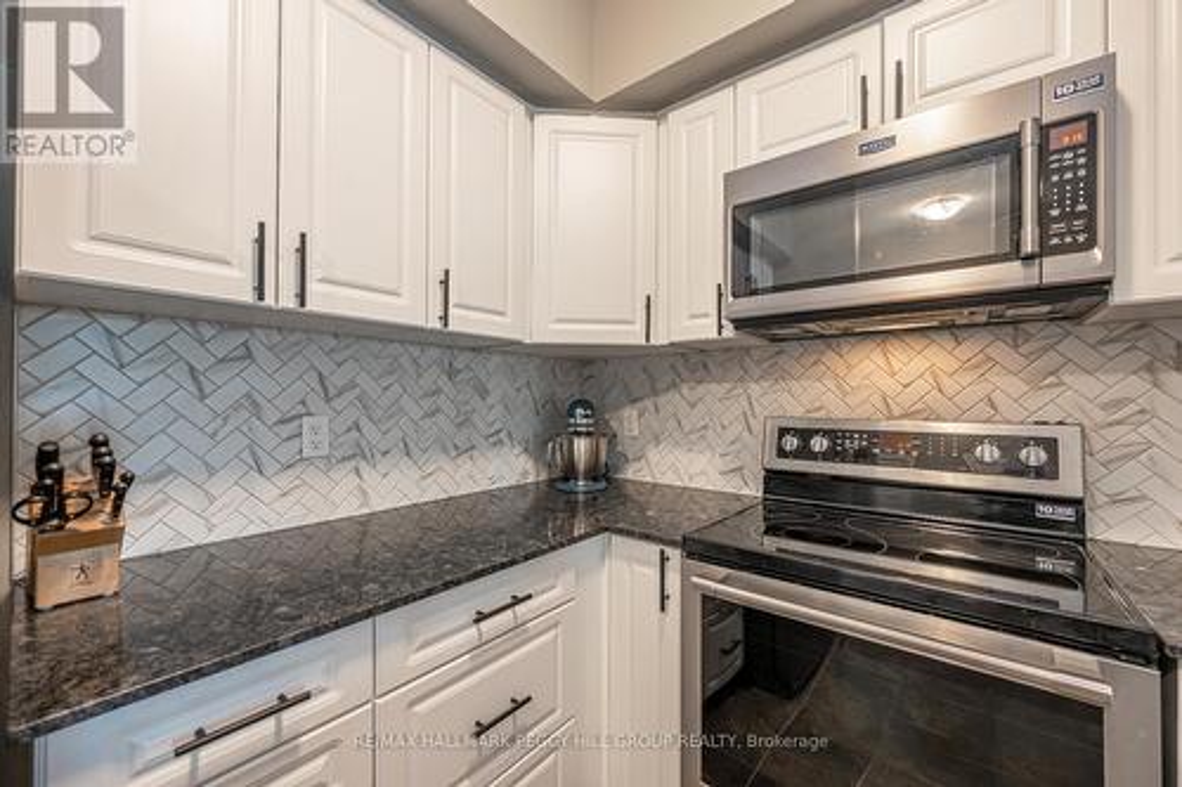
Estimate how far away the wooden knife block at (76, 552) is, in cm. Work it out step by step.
Endpoints: (113, 493), (35, 609)
Real size ~ 25.1 cm
Size in the image = sqrt((113 - 35)**2 + (609 - 493)**2) = 140 px
Focal length ~ 510 px
Depth = focal length * real size / size in the image = 510 * 25.1 / 140 = 91.4 cm
